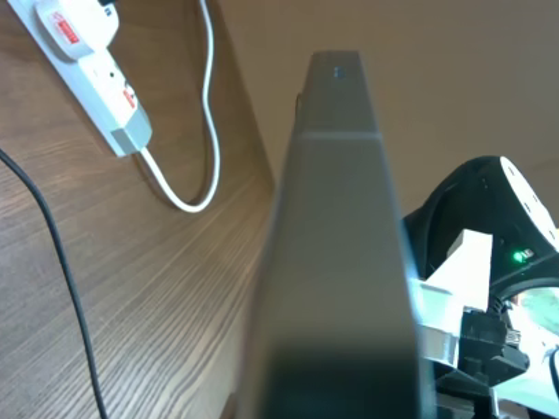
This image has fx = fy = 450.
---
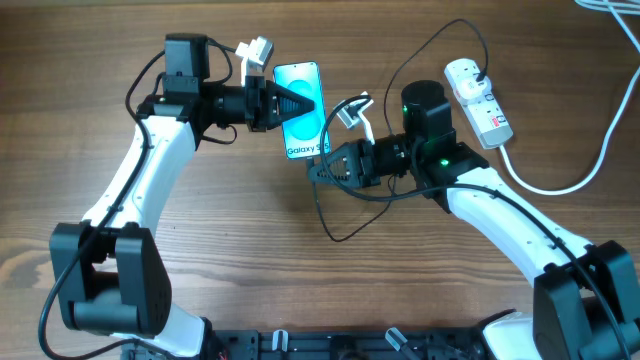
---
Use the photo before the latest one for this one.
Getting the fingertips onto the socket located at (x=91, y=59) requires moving 22.0 centimetres left, 5.0 centimetres up and 36.0 centimetres forward.
